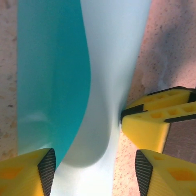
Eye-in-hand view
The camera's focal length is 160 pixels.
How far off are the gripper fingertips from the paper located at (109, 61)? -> 2.6 inches.
